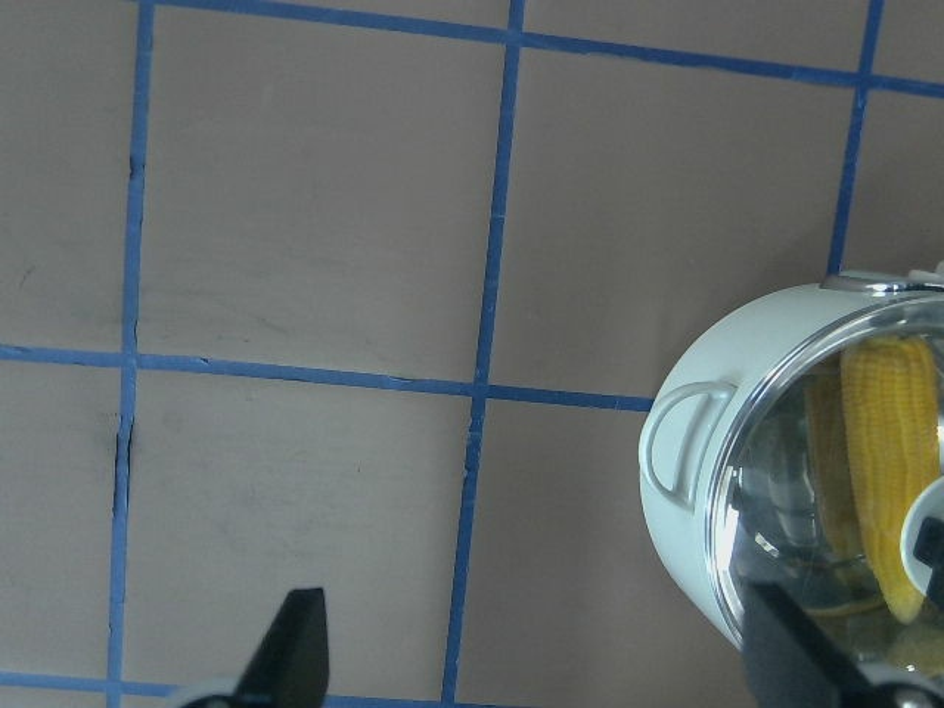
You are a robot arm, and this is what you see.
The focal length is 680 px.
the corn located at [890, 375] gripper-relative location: 23.0 centimetres to the right / 2.1 centimetres up / 24.2 centimetres forward
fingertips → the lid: 36.6 centimetres
